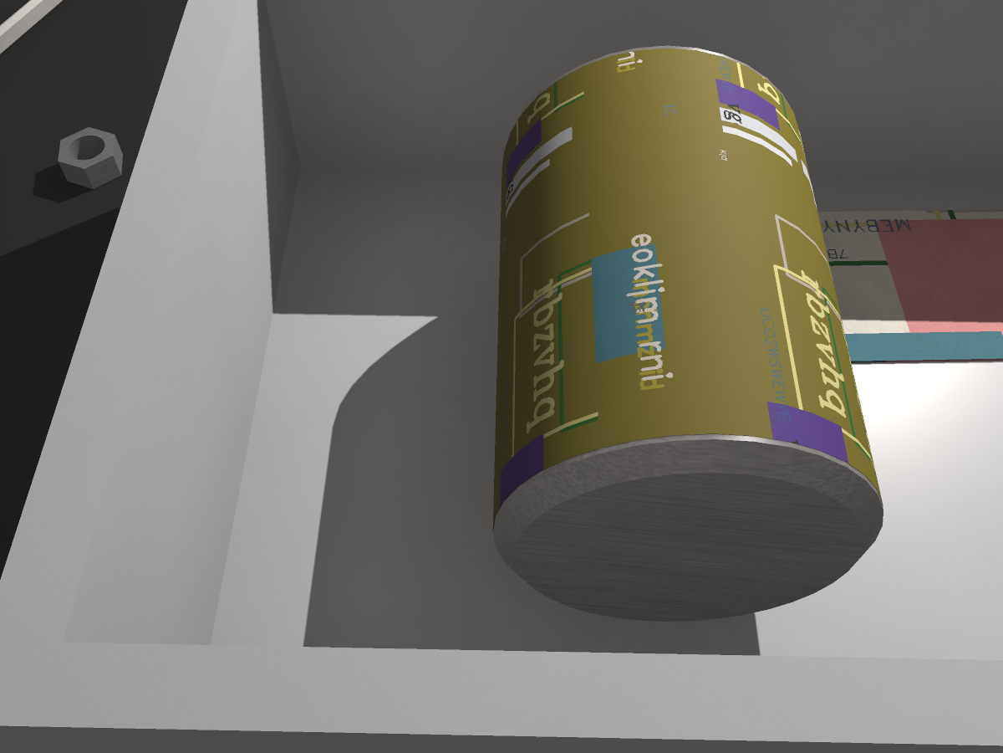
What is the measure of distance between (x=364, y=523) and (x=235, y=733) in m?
0.098

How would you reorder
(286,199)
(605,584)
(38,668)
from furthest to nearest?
(286,199) > (605,584) > (38,668)

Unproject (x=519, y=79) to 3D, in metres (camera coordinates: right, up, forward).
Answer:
(0.005, 0.082, 0.278)

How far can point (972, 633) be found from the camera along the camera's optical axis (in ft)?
0.731

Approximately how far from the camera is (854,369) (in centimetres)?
26.4

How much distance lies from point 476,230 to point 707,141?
0.099m

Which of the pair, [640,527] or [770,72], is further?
[770,72]

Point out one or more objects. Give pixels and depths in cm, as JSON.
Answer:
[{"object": "can", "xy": [671, 350], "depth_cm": 17.5}]

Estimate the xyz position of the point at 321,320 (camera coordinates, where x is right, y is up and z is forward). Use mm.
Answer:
(-49, 15, 272)

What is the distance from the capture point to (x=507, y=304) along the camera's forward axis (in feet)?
0.696

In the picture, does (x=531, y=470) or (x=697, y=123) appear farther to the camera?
(x=697, y=123)

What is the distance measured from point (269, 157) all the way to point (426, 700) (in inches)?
6.69

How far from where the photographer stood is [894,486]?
0.244m

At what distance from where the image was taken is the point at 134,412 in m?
0.173

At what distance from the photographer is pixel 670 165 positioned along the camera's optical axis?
7.93 inches

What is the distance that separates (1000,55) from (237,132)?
201mm

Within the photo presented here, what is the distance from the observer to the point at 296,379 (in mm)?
261

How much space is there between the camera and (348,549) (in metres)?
0.234
